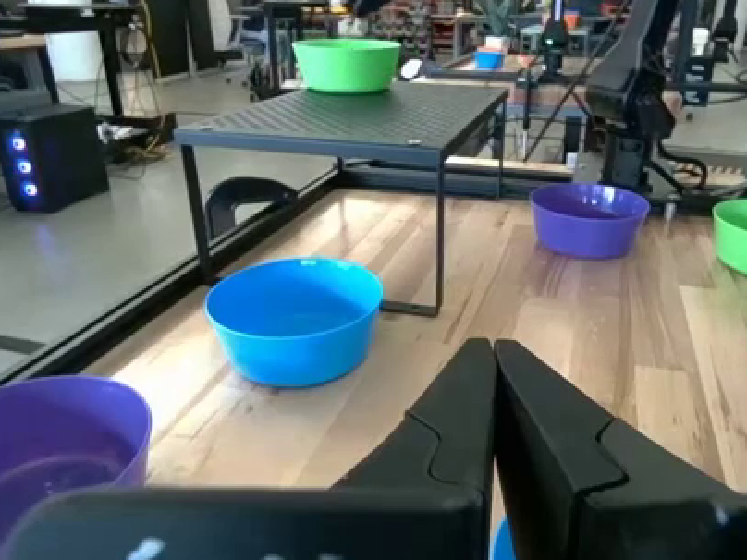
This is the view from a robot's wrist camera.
### Judging by the photo, is the blue bowl @ (291,307) left of the gripper fingertips or right of them?
left

### If the gripper moves 500 millimeters straight forward, do its fingertips overshoot the position level with the blue bowl @ (291,307)?
yes

